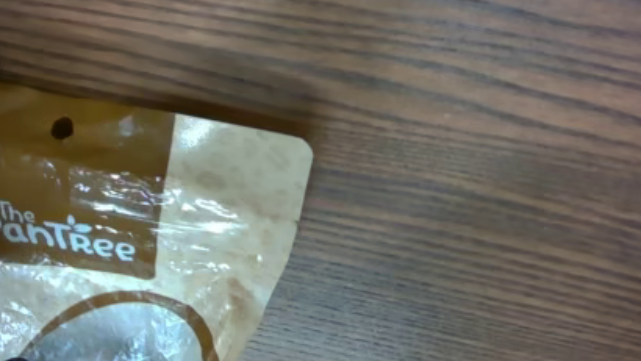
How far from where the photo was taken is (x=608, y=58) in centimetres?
16.9

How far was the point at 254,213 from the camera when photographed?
0.522 ft

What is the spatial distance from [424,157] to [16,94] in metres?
0.135

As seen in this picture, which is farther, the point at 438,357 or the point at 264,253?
the point at 438,357

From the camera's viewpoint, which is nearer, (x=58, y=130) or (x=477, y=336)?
(x=58, y=130)

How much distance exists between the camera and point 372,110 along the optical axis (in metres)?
0.177

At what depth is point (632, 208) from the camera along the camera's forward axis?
181 mm

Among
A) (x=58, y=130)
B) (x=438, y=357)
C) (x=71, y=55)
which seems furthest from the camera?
(x=438, y=357)

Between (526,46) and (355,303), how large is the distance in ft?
0.358

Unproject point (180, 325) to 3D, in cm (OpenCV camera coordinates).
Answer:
(-4.8, 5.0, 16.9)

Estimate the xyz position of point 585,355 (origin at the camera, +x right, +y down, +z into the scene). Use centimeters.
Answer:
(10.1, 6.7, 19.7)

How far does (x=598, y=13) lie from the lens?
0.542 ft

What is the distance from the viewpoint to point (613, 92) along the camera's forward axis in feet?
0.562

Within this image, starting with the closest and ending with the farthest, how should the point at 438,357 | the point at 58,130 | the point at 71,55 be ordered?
the point at 58,130 < the point at 71,55 < the point at 438,357

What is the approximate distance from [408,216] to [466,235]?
0.073ft

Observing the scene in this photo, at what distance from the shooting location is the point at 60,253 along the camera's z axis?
0.518ft

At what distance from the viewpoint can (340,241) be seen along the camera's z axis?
7.52 inches

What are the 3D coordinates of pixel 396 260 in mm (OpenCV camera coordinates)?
(28, 30, 191)

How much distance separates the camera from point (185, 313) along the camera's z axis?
16.8 centimetres

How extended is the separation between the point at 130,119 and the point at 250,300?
2.88 inches

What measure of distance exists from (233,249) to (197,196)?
2.2 cm
